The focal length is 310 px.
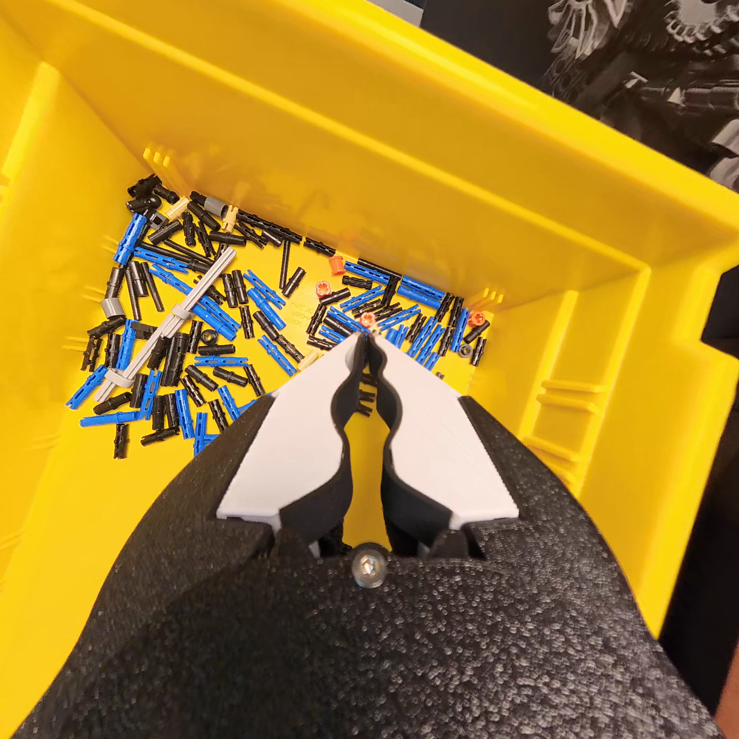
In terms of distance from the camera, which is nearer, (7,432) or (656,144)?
(656,144)

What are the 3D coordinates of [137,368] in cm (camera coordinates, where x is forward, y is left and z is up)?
(14.2, 10.7, 0.1)

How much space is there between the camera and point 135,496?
147mm

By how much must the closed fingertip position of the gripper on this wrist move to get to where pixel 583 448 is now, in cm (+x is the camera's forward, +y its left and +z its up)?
(-5.5, -6.7, -3.9)

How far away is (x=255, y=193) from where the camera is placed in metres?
0.130

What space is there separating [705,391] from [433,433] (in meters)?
0.065

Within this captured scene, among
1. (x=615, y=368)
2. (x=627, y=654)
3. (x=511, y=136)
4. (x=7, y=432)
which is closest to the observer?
(x=627, y=654)

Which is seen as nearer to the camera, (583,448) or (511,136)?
(511,136)

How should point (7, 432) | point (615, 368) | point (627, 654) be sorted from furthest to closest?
point (7, 432) > point (615, 368) > point (627, 654)

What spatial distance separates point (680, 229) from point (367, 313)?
0.110 m

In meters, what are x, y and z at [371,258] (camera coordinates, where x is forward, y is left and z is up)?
(0.154, -0.001, 0.055)

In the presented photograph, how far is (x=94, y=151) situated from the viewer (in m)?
0.117

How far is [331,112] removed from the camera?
0.081 meters

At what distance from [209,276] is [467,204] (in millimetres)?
114

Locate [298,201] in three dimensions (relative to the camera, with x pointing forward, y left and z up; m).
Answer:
(0.126, 0.029, 0.068)

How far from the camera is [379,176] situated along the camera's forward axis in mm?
98

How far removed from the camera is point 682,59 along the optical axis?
0.269ft

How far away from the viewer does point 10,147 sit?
0.311 ft

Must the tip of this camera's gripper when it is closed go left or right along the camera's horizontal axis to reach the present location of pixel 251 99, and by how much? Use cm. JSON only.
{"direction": "left", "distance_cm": 3.2}

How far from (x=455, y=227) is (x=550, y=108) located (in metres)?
0.044

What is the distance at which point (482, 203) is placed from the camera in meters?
0.094

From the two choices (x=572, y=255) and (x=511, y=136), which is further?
(x=572, y=255)

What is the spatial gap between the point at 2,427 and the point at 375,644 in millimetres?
161

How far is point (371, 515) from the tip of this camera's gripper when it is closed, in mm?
93

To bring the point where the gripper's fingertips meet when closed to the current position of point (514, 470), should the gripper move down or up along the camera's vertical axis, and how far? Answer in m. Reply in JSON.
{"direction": "down", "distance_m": 0.038}

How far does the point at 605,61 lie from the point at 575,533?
5.21 inches

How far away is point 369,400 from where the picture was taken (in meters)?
0.160
